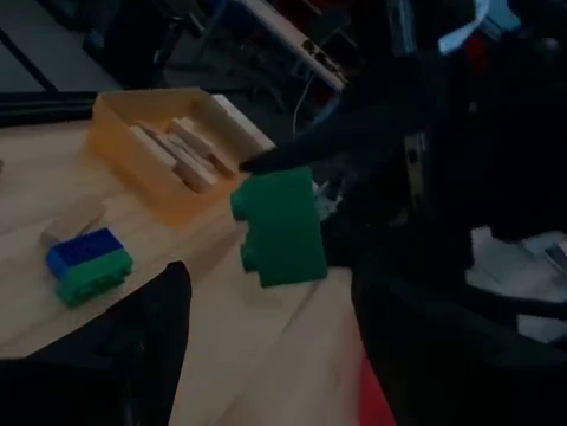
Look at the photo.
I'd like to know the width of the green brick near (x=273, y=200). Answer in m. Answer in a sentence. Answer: My estimate is 0.020m.
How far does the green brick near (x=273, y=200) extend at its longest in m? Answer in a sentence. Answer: I'd say 0.032m.
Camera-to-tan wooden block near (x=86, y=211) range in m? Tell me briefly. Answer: Maybe 0.399m.
